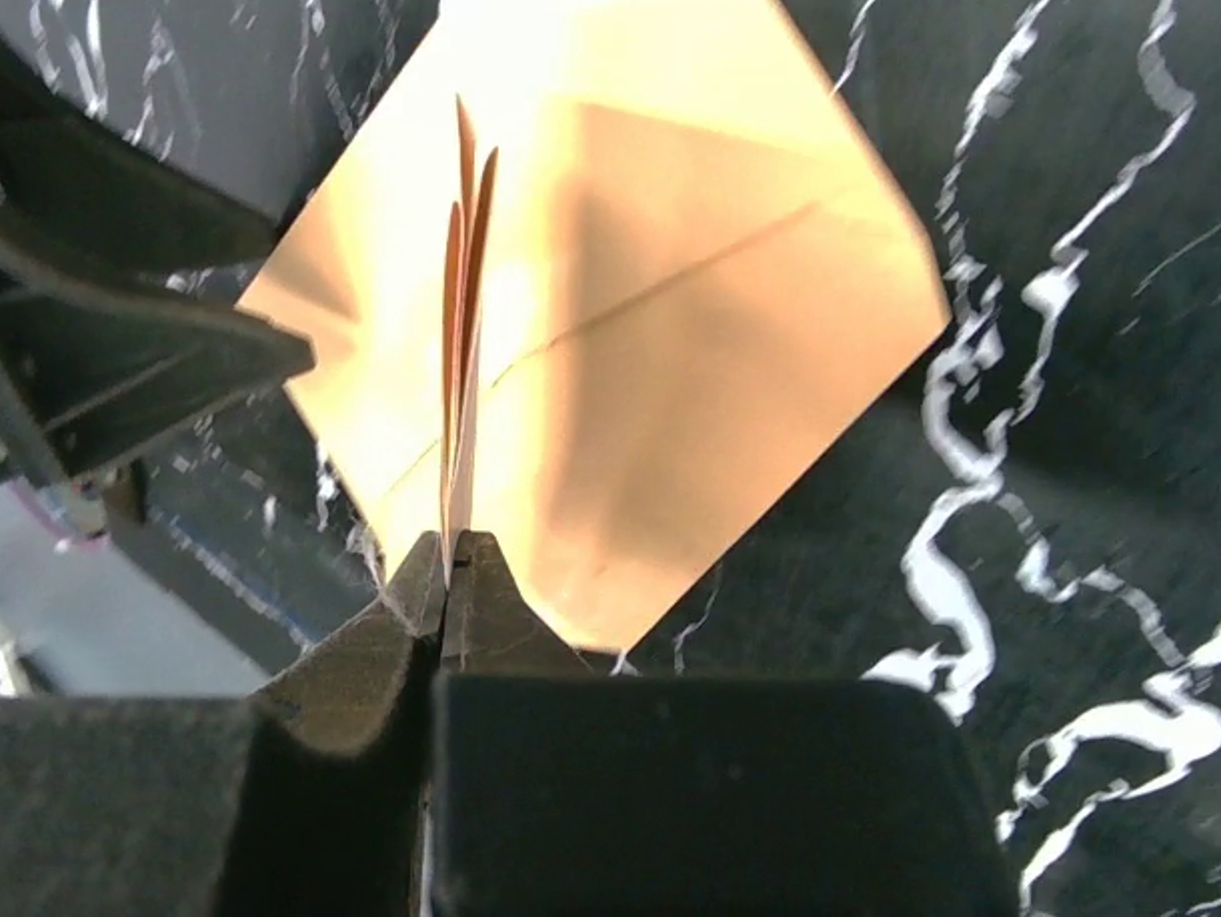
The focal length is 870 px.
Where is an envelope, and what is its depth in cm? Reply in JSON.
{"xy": [701, 311], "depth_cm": 20.3}
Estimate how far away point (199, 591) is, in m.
0.470
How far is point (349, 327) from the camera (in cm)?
29.5
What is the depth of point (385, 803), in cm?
6.3
